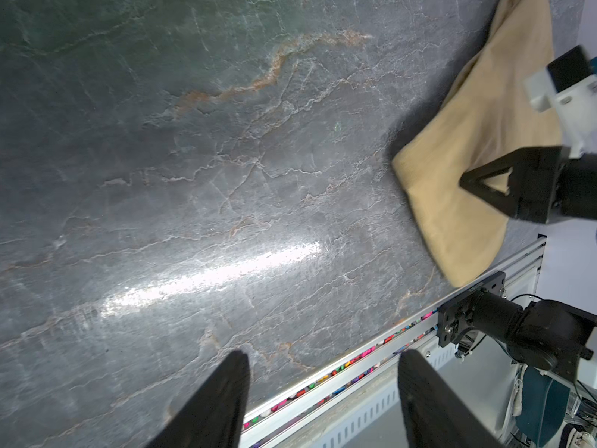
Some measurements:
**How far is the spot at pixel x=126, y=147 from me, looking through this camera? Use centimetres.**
15.8 cm from the camera.

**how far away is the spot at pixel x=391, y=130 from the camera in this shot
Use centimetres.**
It's roughly 25.1 cm from the lens.

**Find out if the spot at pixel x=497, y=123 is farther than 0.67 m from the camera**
Nope

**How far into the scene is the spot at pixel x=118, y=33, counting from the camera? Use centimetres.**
That's 14.5 cm.

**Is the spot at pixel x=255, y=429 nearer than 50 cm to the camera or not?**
Yep

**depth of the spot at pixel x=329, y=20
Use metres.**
Approximately 0.197 m.

